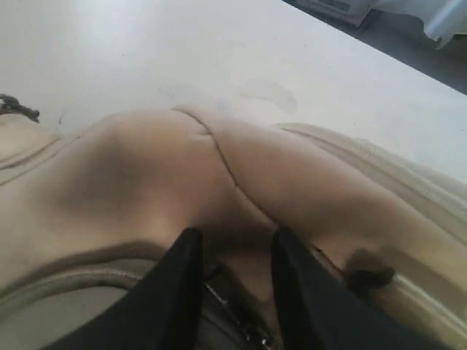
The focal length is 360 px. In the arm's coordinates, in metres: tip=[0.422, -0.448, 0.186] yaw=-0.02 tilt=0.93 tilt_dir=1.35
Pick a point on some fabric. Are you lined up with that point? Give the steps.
Fabric: at (235, 235)
Where the gripper would land if lowered vertically: (233, 258)
Gap right in the image ~ 0.000 m
Gap up in the image ~ 0.007 m
Image right, in the arm's axes = (cos(yaw), sin(yaw)) = (cos(-0.02), sin(-0.02)) = (1.000, -0.020)
Image up, in the arm's axes = (-sin(yaw), cos(yaw)) = (0.020, 1.000)
Move = gap right * image right + gap up * image up = 0.000 * (1.000, -0.020) + 0.007 * (0.020, 1.000) = (0.000, 0.007) m
New position = tip + move = (0.422, -0.448) + (0.000, 0.007) = (0.422, -0.441) m
Length of the move = sqrt(0.000**2 + 0.007**2) = 0.007 m
Lined up (within 0.02 m)? 0.007 < 0.02, so yes
